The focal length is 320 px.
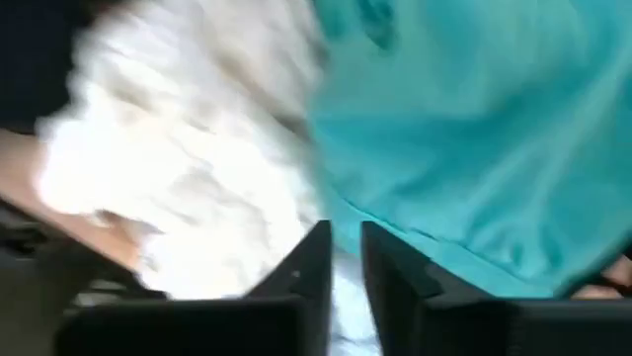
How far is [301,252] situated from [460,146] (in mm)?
228

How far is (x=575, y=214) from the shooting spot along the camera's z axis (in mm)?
249

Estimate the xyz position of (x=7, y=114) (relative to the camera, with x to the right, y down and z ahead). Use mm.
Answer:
(-276, -57, 281)

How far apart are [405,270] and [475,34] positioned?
232 mm

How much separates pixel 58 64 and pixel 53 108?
0.127 ft

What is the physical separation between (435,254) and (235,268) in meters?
0.211

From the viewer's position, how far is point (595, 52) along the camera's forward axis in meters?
0.228

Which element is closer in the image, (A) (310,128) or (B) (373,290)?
(B) (373,290)

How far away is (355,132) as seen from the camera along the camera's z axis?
0.928 ft

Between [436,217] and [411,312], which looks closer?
[411,312]

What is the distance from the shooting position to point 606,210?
0.693 ft

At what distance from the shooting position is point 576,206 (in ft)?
0.800

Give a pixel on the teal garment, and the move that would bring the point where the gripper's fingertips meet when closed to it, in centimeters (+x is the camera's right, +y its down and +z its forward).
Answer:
(474, 129), offset (11.4, -5.9, 15.3)

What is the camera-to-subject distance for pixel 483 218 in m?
0.288

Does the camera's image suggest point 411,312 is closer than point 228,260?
Yes

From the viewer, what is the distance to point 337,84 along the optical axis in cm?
26.9

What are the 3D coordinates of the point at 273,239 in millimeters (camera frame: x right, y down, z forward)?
(-50, 62, 333)

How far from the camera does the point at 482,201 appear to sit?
0.929 feet
